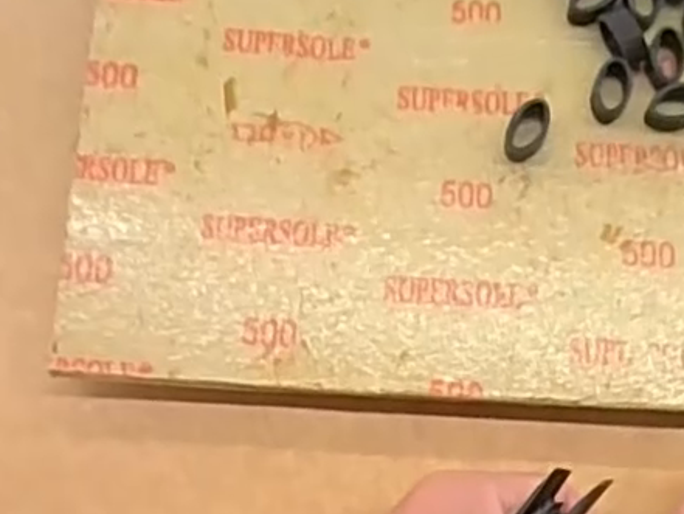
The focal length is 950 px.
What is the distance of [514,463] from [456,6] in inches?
6.76

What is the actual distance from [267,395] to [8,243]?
0.120 m

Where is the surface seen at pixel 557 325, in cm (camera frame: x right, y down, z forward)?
(7.6, 2.4, 32.8)

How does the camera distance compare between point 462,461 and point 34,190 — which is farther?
point 34,190

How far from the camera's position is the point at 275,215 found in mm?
349

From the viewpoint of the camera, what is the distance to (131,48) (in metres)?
0.367

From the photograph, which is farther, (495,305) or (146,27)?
(146,27)

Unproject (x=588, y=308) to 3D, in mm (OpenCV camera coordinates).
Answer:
(87, 18, 329)

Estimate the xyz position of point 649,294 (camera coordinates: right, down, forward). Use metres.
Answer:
(0.108, 0.013, 0.328)

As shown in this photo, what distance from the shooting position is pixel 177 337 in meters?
0.337

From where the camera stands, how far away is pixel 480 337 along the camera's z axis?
1.082 feet

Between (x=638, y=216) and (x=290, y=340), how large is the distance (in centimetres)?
13.2

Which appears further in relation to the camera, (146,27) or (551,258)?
(146,27)

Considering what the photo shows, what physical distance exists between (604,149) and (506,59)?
1.98 inches

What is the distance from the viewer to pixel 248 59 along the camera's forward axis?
1.195ft

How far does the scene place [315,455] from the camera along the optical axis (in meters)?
0.340

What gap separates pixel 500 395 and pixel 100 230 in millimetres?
152

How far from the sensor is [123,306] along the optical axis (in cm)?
34.0

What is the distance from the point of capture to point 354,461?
13.32 inches

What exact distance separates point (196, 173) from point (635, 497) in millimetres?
195

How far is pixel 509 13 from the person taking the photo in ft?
1.191
